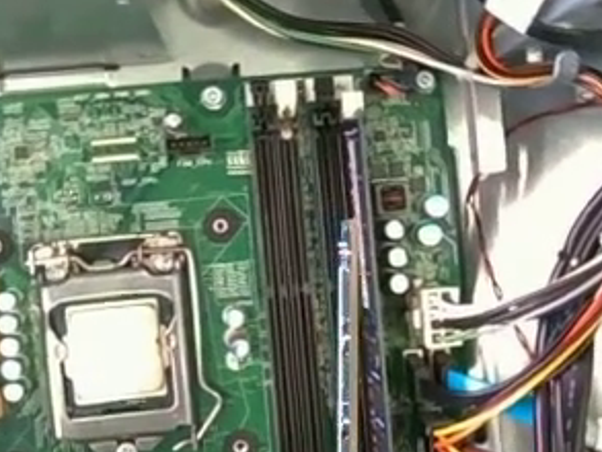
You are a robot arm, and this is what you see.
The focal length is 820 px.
(1) Should someone behind the camera, looking the same way, grab the CPU socket with their left or right hand if they want to reach across their body?
A. left B. right
Solution: B
(2) Would the CPU socket have to move rightward in the picture to reach its centre?
A. no B. yes
Solution: B
